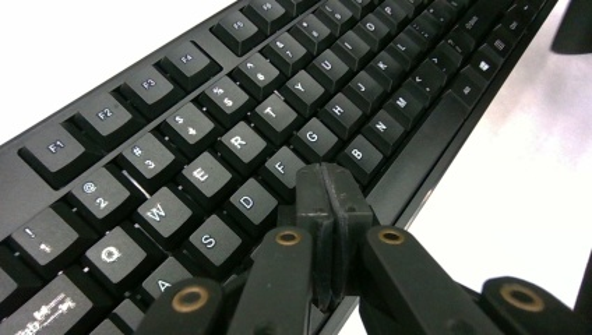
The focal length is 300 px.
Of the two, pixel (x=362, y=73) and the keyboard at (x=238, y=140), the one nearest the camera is the keyboard at (x=238, y=140).
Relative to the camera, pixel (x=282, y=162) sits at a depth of twelve centimetres.
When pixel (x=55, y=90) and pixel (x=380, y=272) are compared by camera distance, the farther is pixel (x=55, y=90).
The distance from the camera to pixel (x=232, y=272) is ten centimetres.
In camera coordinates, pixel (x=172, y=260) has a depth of ten centimetres.
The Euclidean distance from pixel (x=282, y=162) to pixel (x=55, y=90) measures ten centimetres.
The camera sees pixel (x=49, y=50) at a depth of thirteen centimetres.
